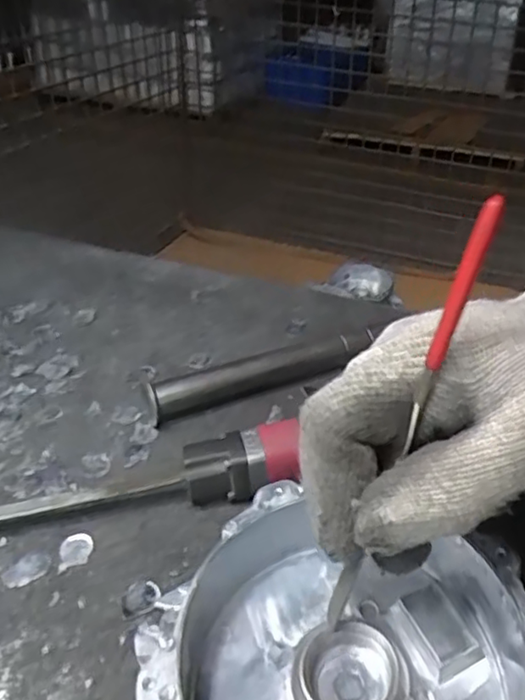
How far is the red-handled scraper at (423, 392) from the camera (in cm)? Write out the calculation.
Edge pixels: (499, 194), (329, 626)
True span ≈ 16.6 cm
Span in pixels = √((499 − 329)² + (626 − 194)²) = 464 px
Focal length ≈ 610 px
Distance = focal length × true span ÷ span in pixels = 610 × 16.6 ÷ 464 = 21.8 cm
